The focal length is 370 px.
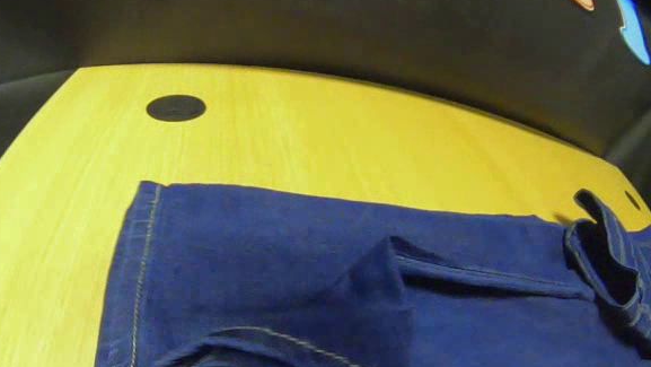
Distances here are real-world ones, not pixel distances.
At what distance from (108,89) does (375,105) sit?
0.298m

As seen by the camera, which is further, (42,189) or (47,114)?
(47,114)

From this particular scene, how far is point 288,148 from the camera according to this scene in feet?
0.989

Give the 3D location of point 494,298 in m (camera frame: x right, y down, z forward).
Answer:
(0.119, 0.074, 0.212)

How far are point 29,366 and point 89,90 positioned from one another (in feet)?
1.080

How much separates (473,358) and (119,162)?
0.923 feet

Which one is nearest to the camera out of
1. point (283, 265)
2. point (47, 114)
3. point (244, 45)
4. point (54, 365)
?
point (54, 365)

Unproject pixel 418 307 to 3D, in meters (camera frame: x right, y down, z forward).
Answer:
(0.055, 0.073, 0.187)

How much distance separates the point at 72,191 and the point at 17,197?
44mm

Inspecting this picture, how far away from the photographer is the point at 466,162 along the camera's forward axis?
0.380 meters

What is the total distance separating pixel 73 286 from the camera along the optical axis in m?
0.145

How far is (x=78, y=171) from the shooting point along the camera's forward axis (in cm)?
21.8

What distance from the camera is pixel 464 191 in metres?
0.329

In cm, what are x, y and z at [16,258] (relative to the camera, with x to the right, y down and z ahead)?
(-17.3, 4.1, 14.5)

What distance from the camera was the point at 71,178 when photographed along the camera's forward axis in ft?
0.689

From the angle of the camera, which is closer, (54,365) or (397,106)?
(54,365)

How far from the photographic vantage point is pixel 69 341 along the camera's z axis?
0.120 meters

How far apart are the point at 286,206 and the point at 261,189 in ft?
0.070

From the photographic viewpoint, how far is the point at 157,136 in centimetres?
27.4

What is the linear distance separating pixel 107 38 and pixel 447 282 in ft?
1.443

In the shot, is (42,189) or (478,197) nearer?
(42,189)

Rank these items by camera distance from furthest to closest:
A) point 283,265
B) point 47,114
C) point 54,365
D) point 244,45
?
point 244,45 → point 47,114 → point 283,265 → point 54,365

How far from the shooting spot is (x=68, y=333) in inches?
4.85
